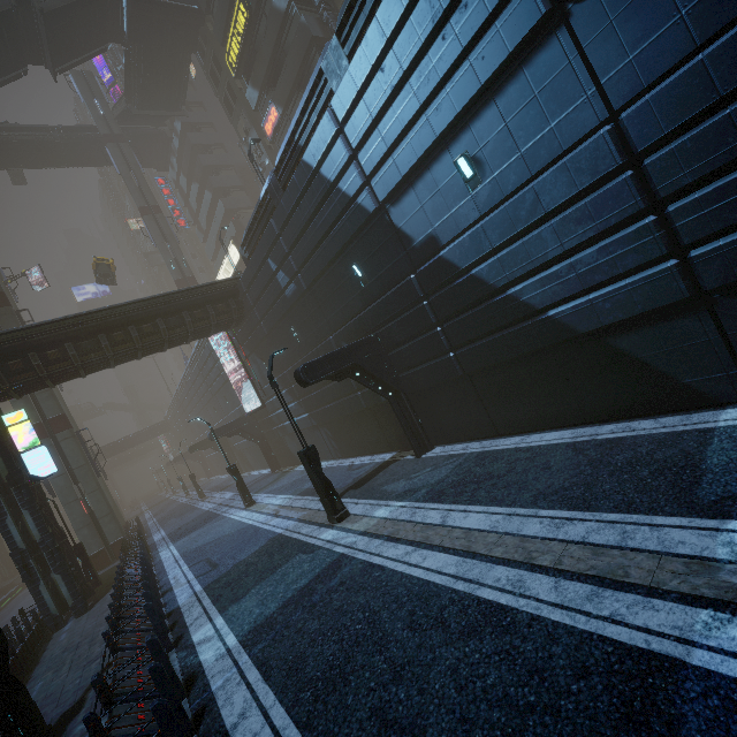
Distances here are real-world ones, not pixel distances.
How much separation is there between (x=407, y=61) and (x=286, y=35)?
899 inches

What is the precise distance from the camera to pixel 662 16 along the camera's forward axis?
19.8 ft

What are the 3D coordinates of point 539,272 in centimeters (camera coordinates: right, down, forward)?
(418, -235, 900)

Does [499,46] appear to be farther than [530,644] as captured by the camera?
Yes

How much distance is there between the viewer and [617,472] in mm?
6914

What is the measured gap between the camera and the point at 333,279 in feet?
49.9

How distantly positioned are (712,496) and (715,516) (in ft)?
1.53

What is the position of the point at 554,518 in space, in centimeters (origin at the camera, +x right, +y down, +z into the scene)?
(328, 265, 651)

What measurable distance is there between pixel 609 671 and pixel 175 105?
173 feet

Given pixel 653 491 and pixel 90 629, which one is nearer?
pixel 653 491

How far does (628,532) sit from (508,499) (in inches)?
105

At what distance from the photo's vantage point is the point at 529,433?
10.9 meters

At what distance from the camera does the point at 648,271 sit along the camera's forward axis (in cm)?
728

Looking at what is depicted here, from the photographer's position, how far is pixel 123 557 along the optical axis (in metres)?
17.9

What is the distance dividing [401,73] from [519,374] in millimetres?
8572

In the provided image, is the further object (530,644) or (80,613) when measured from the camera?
(80,613)

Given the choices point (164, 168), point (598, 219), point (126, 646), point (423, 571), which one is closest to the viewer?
point (423, 571)

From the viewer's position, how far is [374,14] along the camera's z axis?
10219 millimetres

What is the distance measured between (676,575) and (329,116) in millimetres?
13797

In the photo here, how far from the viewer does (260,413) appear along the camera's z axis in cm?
2758

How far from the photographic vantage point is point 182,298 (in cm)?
2028

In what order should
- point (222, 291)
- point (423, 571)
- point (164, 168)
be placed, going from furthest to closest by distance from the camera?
point (164, 168)
point (222, 291)
point (423, 571)

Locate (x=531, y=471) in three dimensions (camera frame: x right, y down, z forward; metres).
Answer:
(3.80, 2.40, 8.59)
